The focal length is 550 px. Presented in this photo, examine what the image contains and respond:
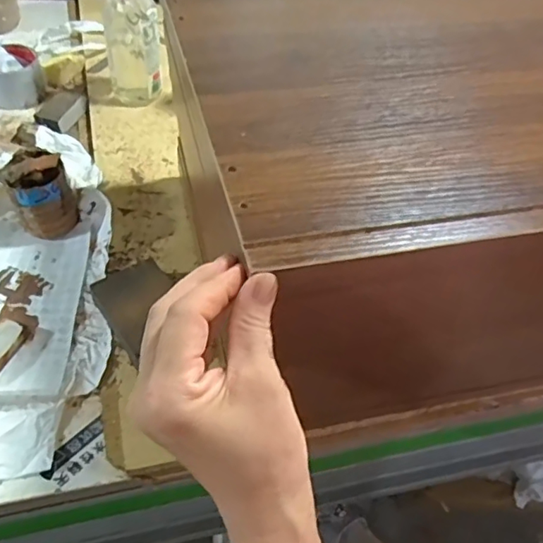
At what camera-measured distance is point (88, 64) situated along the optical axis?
2.726ft

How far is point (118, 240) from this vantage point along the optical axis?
1.984ft

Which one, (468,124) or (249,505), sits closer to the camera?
(249,505)

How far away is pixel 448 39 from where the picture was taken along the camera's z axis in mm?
442

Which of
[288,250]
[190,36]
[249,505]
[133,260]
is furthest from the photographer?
[133,260]

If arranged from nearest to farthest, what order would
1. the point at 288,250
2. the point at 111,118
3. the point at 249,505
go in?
the point at 249,505, the point at 288,250, the point at 111,118

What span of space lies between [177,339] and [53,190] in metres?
0.39

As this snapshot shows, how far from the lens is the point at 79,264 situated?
0.59 metres

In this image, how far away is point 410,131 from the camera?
360mm

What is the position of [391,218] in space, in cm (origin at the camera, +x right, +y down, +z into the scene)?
(6.6, -2.9, 30.2)

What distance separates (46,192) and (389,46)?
1.195 ft

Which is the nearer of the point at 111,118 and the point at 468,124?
the point at 468,124

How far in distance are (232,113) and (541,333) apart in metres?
0.29

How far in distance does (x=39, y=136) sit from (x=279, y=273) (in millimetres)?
529

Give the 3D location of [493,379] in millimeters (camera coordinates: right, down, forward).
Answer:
(196, 96, 489)

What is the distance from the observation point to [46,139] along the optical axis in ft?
2.24

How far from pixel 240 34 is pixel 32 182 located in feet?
1.02

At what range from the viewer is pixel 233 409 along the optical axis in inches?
9.47

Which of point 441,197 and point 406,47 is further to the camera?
point 406,47

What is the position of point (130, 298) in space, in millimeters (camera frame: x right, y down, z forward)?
(-136, 26, 525)

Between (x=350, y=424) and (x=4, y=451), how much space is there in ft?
0.97

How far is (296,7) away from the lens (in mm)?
458

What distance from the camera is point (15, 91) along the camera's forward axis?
756 millimetres
